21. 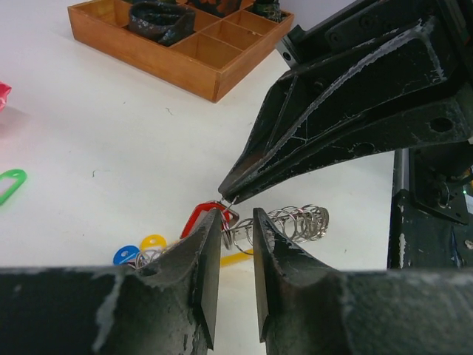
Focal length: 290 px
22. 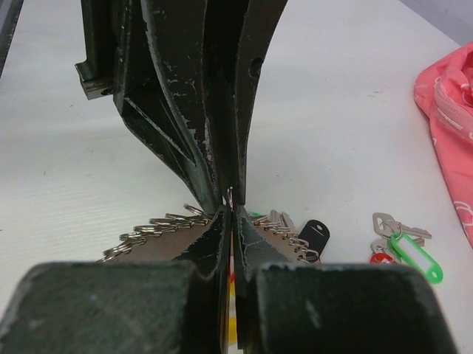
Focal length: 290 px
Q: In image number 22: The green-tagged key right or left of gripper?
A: right
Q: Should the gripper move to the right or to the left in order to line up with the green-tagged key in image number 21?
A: left
